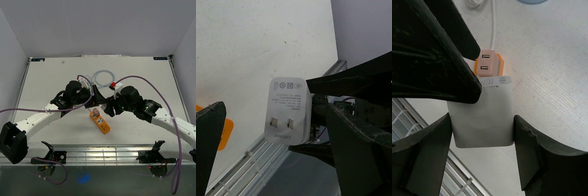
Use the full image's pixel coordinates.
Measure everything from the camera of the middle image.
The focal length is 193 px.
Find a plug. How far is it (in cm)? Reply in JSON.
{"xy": [287, 98], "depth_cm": 15.7}
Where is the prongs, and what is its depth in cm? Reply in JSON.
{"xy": [290, 124], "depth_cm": 15.0}
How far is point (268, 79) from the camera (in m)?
0.41
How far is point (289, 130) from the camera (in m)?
0.15
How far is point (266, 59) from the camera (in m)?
0.40
